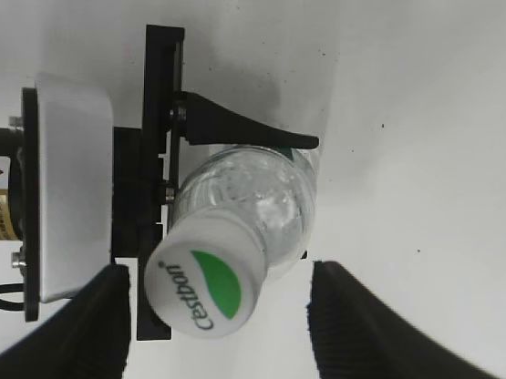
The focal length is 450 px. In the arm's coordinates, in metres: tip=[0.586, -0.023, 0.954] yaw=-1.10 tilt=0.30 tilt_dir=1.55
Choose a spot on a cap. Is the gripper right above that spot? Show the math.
Cap: pixel (204, 282)
Going straight down, the gripper lands at: (221, 295)
Offset right in the picture ≈ -0.004 m
Offset up in the picture ≈ 0.005 m
Picture right, in the arm's axes = (cos(yaw), sin(yaw)) = (cos(-1.10), sin(-1.10)) = (0.454, -0.891)
Picture up, in the arm's axes = (-sin(yaw), cos(yaw)) = (0.891, 0.454)
Move = offset right * picture right + offset up * picture up = -0.004 * (0.454, -0.891) + 0.005 * (0.891, 0.454) = (0.003, 0.006) m
Target = tip + move = (0.586, -0.023) + (0.003, 0.006) = (0.589, -0.017) m
Length of the move = sqrt(0.003^2 + 0.006^2) = 0.007 m
Lined up (within 0.02 m)? 0.007 < 0.02, so yes
